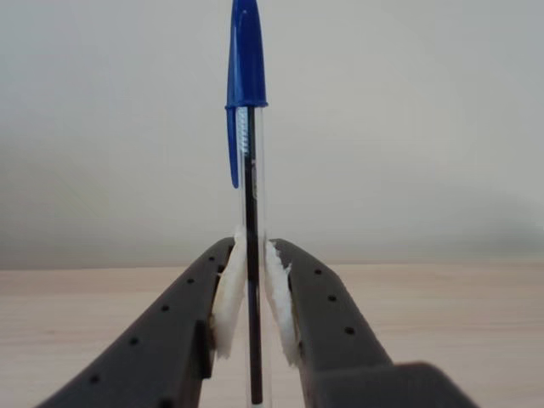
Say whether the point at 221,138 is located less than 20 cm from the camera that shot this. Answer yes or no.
No.
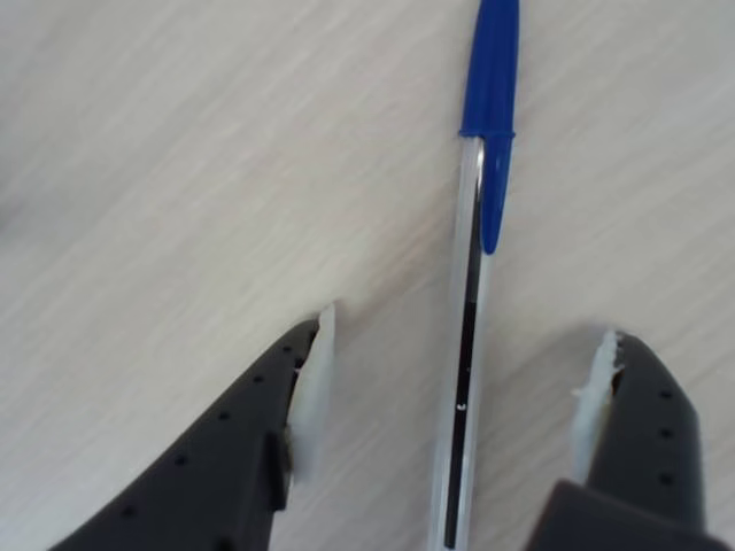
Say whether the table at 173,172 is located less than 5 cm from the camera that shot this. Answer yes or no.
No.
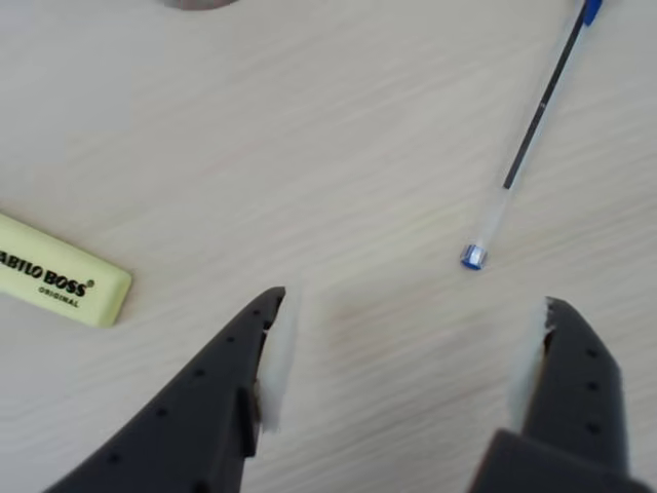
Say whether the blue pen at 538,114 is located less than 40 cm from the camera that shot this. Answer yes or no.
Yes.
